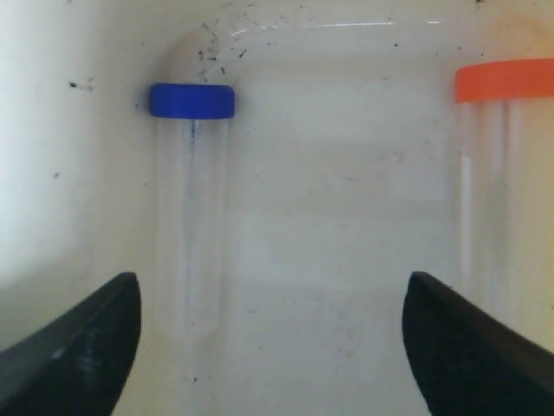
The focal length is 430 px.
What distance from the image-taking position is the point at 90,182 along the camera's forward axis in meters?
0.151

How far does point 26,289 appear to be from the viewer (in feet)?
0.417

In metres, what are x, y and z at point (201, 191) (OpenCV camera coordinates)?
(-0.035, 0.001, 0.199)

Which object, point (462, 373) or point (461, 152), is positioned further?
point (461, 152)

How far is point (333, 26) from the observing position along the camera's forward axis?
7.25 inches

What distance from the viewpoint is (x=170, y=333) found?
0.676 feet

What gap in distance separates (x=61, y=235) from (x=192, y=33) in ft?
0.328

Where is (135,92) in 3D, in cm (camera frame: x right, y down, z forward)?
(-5.6, -3.9, 17.2)

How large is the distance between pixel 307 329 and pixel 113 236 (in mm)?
97

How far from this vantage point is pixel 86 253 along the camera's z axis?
0.152 meters

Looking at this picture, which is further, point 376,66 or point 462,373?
point 376,66

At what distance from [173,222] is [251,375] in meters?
0.083

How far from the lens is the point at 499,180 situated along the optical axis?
177mm

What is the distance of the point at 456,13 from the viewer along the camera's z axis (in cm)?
17.2

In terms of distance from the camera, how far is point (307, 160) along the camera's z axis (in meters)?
0.192

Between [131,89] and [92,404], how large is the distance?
0.380 feet

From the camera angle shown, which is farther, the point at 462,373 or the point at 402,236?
the point at 402,236

